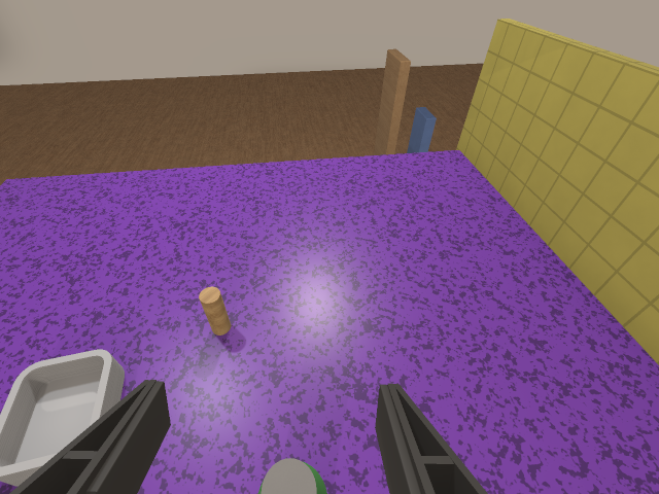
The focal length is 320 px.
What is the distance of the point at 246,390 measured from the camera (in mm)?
325

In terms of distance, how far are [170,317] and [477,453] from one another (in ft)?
1.149

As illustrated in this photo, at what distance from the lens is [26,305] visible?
38.8 cm

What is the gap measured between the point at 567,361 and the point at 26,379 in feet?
1.808

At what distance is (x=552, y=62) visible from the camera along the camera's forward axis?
46.3cm

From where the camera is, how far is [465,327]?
0.390 meters

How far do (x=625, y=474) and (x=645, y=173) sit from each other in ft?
0.956

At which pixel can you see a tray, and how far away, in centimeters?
(50,412), 29.8 centimeters

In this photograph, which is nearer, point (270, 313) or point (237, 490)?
point (237, 490)

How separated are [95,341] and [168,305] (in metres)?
0.085

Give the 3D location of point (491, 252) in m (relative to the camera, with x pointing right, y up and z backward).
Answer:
(0.231, -0.008, -0.484)

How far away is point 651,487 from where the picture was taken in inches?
11.23

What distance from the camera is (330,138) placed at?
2.826m

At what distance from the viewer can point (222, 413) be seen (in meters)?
0.309

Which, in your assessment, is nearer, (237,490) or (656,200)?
(237,490)

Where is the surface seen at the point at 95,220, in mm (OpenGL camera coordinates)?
(-388, 43, -510)

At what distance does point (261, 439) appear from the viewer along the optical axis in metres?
0.294

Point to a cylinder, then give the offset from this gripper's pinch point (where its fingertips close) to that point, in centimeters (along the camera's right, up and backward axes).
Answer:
[215, 310], offset (-10.5, -2.0, -24.0)
